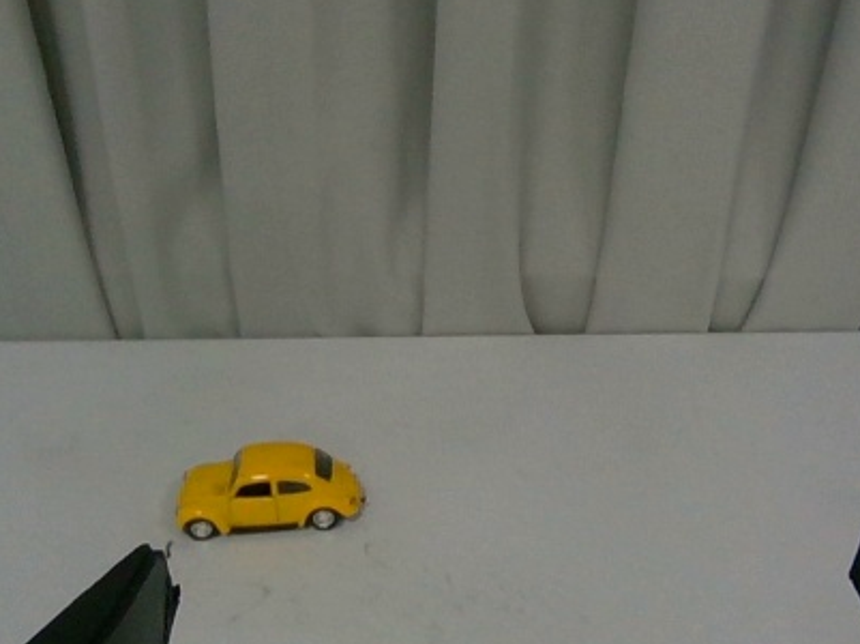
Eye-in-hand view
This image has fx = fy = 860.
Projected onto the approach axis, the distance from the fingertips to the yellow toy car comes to 28.0 cm.
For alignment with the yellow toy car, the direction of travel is left.
